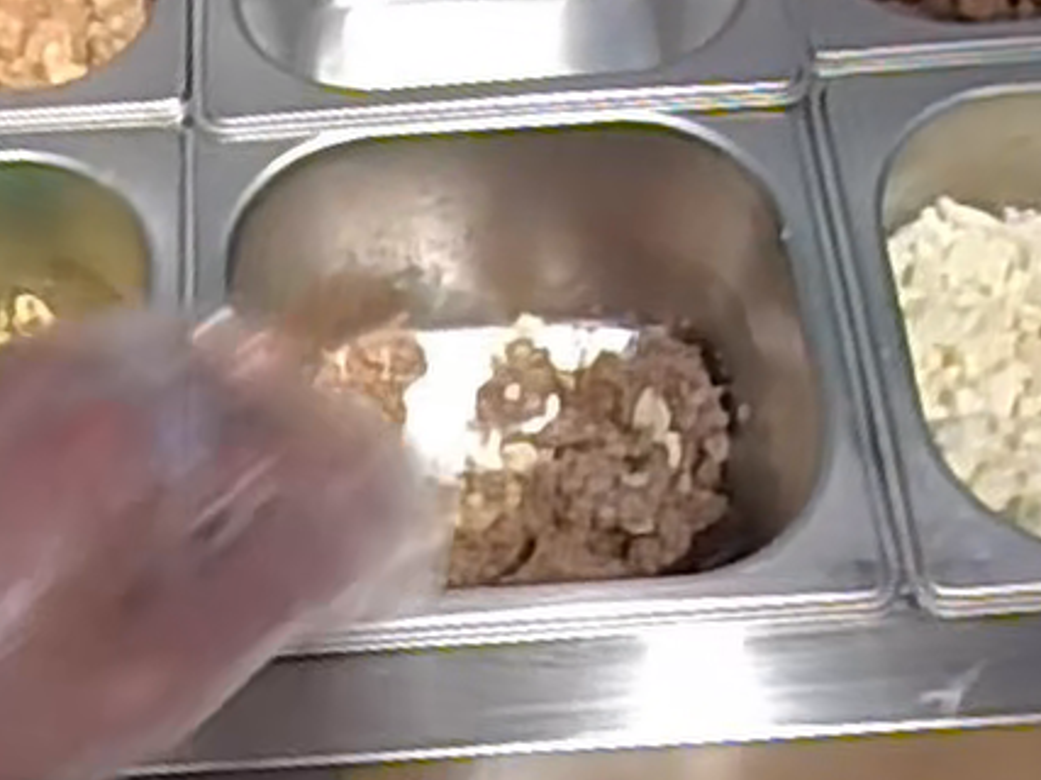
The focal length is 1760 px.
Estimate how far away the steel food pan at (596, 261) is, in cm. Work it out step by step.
Edge pixels: (198, 292), (836, 296)
Physical size ~ 18.3 cm
Apparent size = sqrt((836 - 198)**2 + (296 - 292)**2) = 638 px
Distance from the camera = focal length * physical size / apparent size = 1760 * 18.3 / 638 = 50.5 cm
